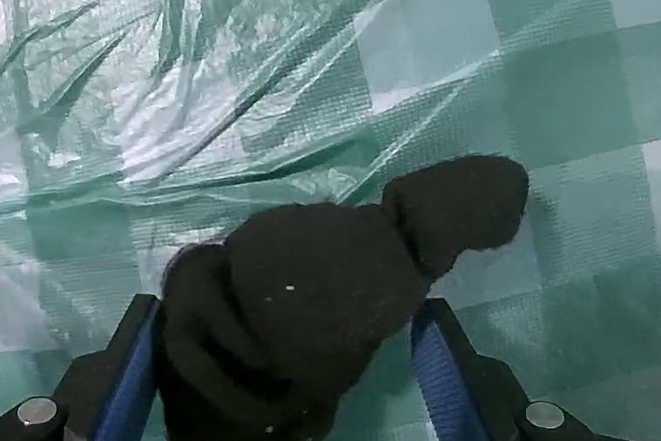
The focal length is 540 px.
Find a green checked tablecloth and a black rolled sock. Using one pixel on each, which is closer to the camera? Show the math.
Green checked tablecloth: pixel (481, 46), depth ≈ 12.5 cm
Black rolled sock: pixel (306, 308), depth ≈ 9.6 cm
Comparison: 9.6 < 12.5
Closer: black rolled sock
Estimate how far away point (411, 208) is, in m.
0.096
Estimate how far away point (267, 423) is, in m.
0.102
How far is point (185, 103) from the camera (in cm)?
14.0
